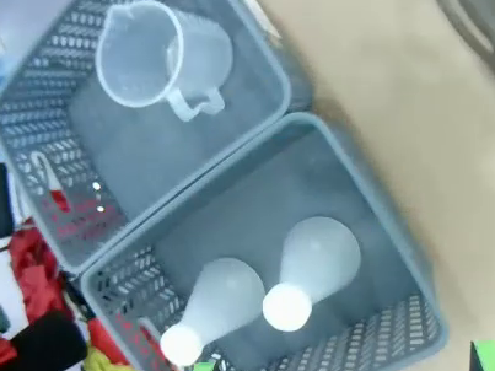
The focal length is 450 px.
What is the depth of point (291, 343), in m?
0.524
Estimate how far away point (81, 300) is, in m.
1.564
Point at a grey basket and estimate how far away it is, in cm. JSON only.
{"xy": [120, 161], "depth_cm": 51.1}
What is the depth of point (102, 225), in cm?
49.5
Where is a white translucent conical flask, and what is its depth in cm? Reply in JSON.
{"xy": [322, 257], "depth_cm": 41.6}
